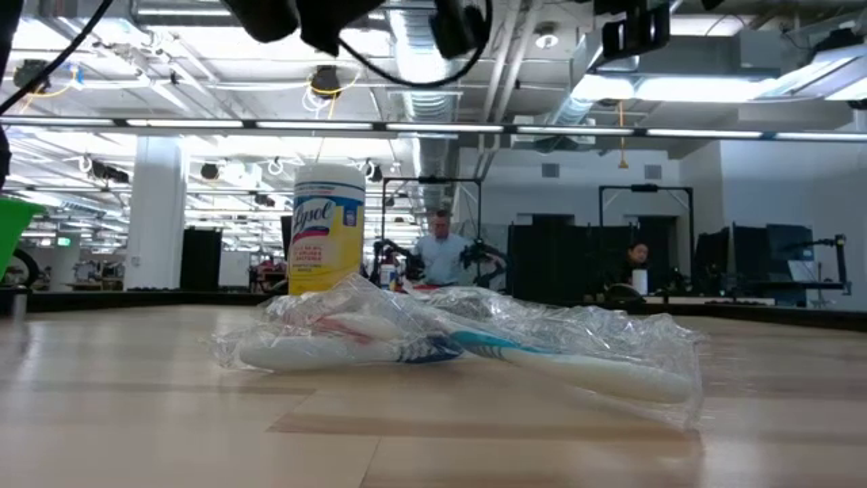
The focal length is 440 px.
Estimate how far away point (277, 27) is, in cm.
39.2
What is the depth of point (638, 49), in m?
0.37
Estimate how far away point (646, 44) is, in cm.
36.5
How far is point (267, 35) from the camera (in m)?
0.40
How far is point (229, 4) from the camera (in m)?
0.36
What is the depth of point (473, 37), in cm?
34.1
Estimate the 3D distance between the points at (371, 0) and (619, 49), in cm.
21.6
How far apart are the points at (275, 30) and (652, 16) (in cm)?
32.6
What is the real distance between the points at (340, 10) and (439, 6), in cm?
10.1
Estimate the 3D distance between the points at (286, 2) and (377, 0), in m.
0.08
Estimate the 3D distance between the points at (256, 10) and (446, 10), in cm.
16.5
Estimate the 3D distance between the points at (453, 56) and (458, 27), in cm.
2.0
